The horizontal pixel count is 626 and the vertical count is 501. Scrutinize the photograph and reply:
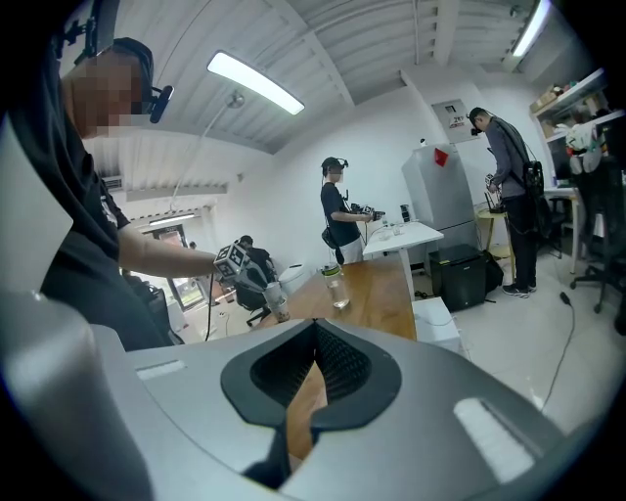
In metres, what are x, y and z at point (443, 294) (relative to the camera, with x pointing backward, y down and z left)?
(-1.024, 0.434, -1.130)

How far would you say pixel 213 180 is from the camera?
2.954m

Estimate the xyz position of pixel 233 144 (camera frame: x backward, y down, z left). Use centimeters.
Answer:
(-185.1, -155.2, 126.3)

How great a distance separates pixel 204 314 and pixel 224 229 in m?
2.365

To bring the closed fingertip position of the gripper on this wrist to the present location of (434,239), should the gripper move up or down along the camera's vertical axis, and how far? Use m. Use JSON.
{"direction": "up", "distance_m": 0.092}

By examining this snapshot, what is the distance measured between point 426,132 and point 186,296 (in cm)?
657.7

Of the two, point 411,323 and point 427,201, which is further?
point 427,201

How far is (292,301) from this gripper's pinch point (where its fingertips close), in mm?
673

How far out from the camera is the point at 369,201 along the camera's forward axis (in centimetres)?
202.8

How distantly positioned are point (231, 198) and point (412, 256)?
417.4 centimetres

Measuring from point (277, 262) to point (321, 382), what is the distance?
2999 millimetres

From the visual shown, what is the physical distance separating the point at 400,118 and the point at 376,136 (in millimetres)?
450

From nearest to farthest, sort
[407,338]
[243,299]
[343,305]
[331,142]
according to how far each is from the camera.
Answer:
[407,338] < [343,305] < [243,299] < [331,142]

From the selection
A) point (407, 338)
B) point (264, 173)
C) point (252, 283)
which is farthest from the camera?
point (264, 173)

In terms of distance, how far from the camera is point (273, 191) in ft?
9.160

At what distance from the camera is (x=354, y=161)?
1.985 metres

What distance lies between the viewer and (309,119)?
2.083 metres

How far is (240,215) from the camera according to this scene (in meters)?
3.429

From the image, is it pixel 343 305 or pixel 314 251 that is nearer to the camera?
pixel 343 305

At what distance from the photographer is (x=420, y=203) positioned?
142.8 cm

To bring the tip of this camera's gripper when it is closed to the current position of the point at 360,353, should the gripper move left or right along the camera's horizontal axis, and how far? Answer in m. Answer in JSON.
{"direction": "right", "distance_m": 0.031}

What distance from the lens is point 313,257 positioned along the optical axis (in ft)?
8.808

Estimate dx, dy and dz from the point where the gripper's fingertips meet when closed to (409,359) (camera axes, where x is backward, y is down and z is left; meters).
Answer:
(0.051, 0.005, -0.055)

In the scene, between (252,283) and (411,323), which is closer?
(411,323)

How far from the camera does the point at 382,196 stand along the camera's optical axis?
6.302 feet

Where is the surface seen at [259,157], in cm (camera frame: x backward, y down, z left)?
(-270.9, -182.8, 115.4)

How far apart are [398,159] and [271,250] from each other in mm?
2846
